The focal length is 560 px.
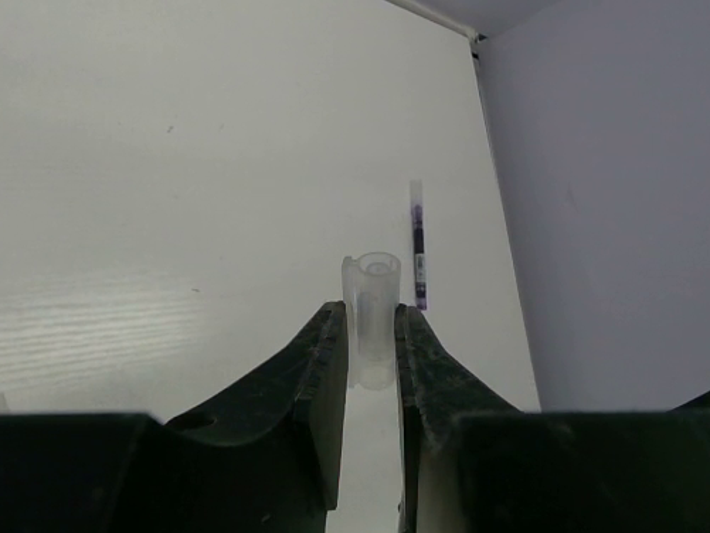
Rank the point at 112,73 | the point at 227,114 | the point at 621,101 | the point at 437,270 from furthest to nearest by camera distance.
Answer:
the point at 621,101 > the point at 437,270 > the point at 227,114 > the point at 112,73

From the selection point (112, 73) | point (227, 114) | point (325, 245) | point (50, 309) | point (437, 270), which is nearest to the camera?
point (50, 309)

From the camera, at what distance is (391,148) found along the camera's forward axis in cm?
58.8

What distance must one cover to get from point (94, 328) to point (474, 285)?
0.424 metres

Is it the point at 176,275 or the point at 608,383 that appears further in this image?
the point at 608,383

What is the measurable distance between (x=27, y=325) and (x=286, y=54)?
12.40 inches

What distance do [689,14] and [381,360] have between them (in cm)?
67.0

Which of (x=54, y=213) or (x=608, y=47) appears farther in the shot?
(x=608, y=47)

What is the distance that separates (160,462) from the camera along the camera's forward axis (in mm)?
39

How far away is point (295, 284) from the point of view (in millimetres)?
465

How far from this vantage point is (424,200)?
0.611 m

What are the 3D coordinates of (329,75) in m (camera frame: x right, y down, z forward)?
(-0.024, -0.187, 0.541)

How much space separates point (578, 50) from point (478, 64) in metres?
0.148

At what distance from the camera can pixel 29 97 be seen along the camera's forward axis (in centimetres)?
34.7

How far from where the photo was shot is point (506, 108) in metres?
0.774

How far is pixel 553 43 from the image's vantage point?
721 millimetres

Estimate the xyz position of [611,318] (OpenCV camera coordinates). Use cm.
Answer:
(32.6, 6.6, 68.3)

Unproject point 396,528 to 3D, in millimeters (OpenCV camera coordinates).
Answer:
(37, 232, 494)

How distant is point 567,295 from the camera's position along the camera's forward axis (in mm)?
722

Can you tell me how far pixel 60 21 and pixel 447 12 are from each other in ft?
1.620

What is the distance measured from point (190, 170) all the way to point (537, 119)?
0.511 m

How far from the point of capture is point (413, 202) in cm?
59.6
